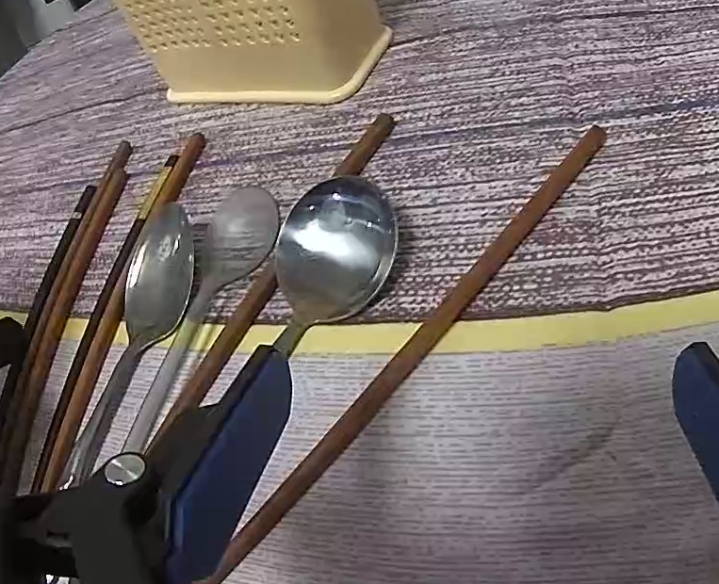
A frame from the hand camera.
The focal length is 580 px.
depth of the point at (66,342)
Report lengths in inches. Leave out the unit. 9.2
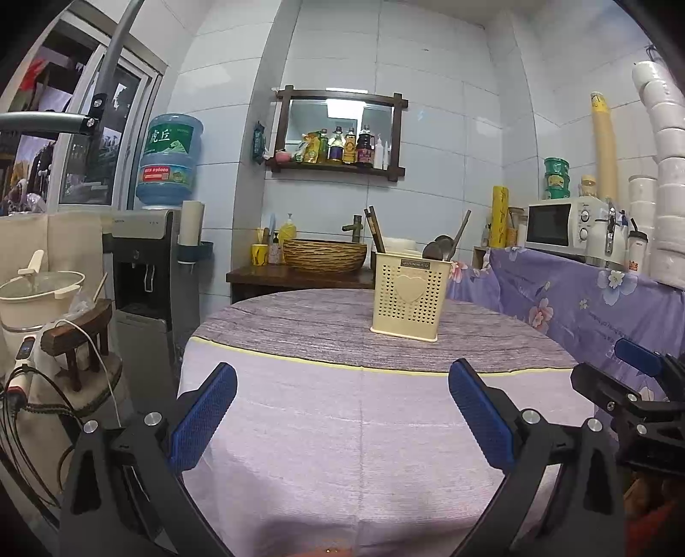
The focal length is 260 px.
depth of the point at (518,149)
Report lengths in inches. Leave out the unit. 46.3
